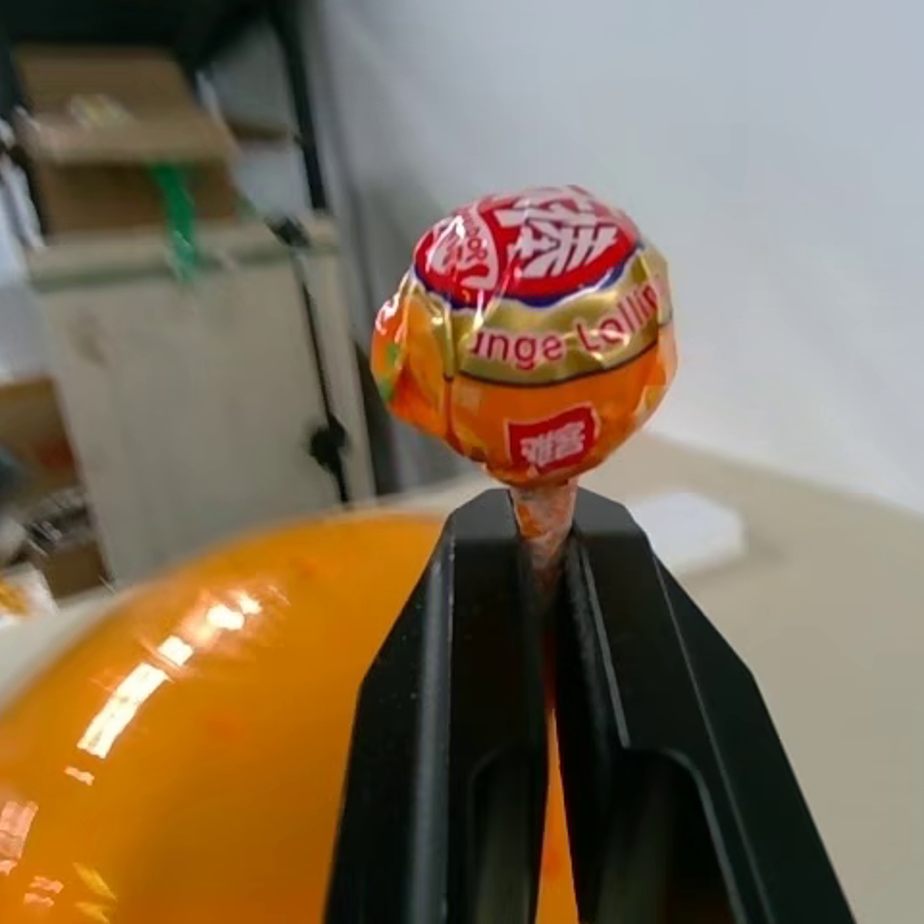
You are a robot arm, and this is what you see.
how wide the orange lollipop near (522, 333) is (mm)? roughly 27 mm
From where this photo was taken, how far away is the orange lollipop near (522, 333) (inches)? Depth: 2.7 in.
